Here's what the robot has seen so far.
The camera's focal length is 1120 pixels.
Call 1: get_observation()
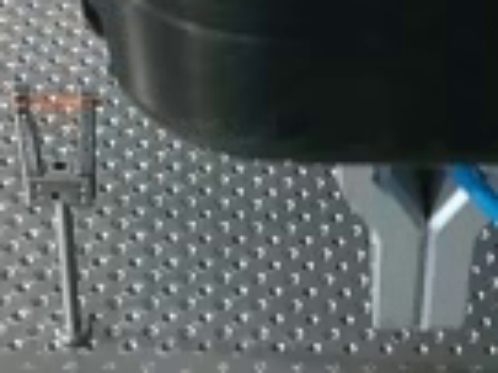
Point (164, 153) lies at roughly 717 millimetres from the camera.
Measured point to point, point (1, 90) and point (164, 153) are 118 millimetres apart.
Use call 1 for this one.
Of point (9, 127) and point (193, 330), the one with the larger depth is point (9, 127).
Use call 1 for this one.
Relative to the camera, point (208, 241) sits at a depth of 667 millimetres.
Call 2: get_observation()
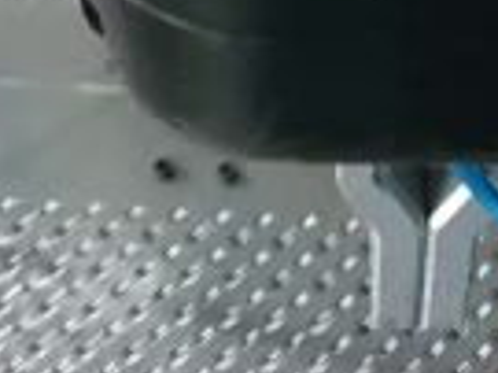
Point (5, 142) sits 551 millimetres from the camera.
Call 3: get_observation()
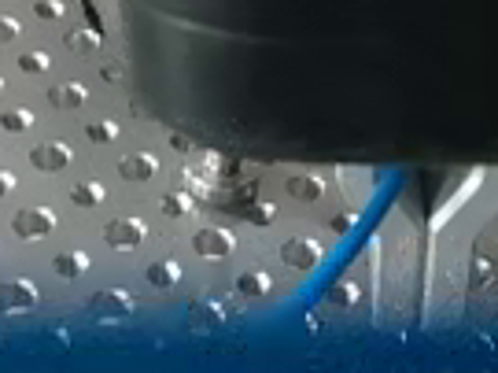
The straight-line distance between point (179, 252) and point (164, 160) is 28 millimetres.
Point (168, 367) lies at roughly 233 millimetres from the camera.
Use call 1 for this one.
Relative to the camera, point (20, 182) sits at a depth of 689 millimetres.
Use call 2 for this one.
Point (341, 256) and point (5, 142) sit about 173 millimetres from each other.
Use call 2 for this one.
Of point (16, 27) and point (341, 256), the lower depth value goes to point (341, 256).
